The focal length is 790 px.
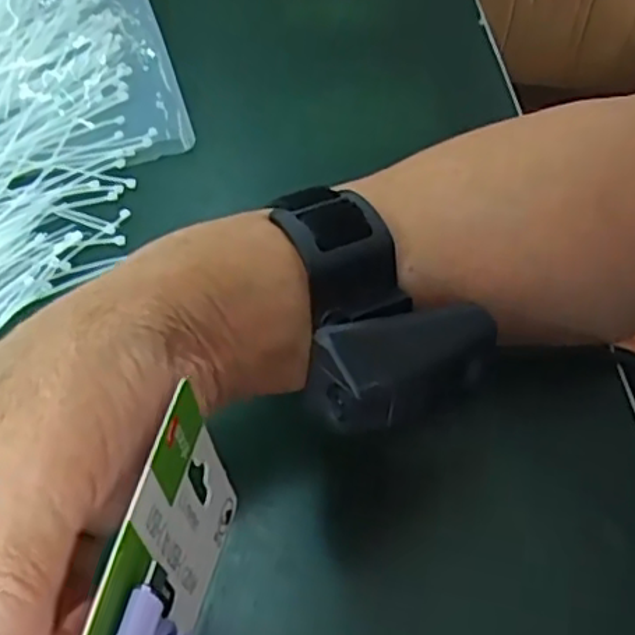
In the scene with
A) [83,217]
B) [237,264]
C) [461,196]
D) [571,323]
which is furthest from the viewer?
[83,217]

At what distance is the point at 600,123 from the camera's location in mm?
322

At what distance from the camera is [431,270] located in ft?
0.947

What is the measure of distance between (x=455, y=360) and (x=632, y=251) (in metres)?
0.103

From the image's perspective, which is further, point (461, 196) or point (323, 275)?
point (461, 196)

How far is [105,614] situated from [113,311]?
8.2 centimetres

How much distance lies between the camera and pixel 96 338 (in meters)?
0.222

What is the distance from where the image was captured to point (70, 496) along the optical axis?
20.2 centimetres

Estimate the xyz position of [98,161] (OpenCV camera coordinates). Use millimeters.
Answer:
(-116, -82, 403)

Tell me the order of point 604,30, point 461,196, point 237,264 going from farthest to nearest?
point 604,30 > point 461,196 > point 237,264

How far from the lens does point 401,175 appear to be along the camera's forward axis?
0.986 feet

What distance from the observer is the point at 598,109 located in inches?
13.09

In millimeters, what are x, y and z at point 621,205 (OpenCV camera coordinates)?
(116, -43, 308)

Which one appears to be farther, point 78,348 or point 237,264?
point 237,264

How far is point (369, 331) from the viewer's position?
0.850ft

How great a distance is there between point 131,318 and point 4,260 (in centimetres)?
16.4

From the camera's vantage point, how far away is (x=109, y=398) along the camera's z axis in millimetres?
215

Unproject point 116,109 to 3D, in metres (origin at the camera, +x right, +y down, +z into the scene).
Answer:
(-0.111, -0.115, 0.420)

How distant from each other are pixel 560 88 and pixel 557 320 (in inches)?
32.82

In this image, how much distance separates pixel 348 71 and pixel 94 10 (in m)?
0.180

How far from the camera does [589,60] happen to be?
1.027 meters

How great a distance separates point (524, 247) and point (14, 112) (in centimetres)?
27.9

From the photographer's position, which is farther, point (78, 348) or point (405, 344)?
point (405, 344)
